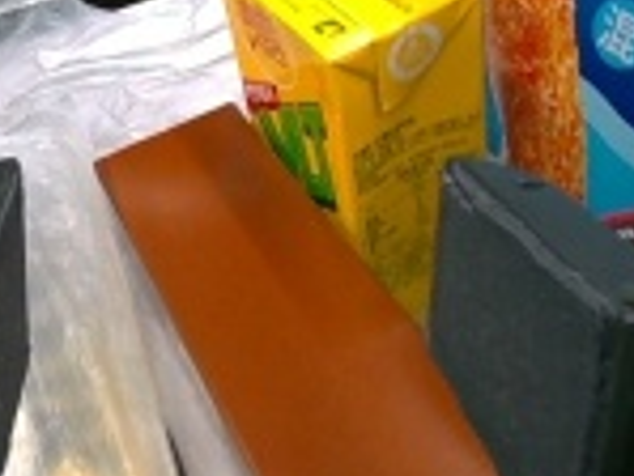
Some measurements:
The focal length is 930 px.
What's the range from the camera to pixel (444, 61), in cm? ~22.2 centimetres.
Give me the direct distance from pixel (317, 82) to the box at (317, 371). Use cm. ~6.7 centimetres.
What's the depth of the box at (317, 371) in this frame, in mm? ~210 millimetres.
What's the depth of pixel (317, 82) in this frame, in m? ~0.220 metres.
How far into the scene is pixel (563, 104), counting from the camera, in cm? ~23.0 centimetres.
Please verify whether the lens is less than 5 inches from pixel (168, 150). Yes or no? No.
